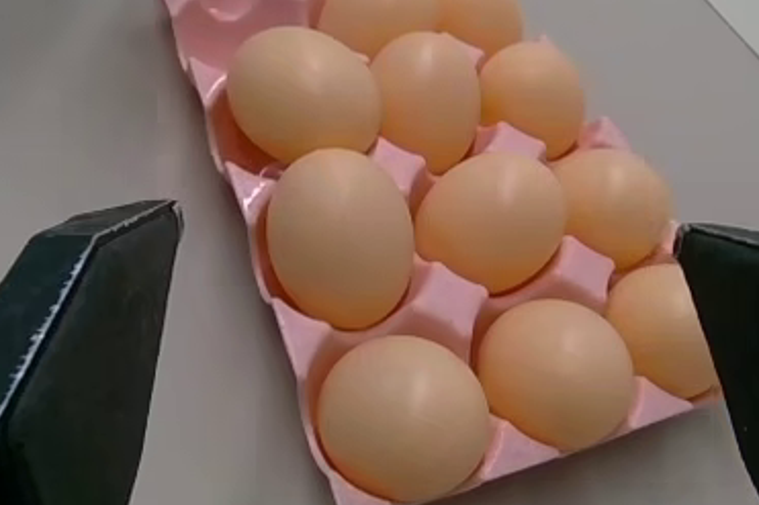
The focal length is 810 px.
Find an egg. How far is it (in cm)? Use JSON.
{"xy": [402, 424], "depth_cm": 18.6}
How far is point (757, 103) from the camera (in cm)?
37.6
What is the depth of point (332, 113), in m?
0.238
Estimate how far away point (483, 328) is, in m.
0.231
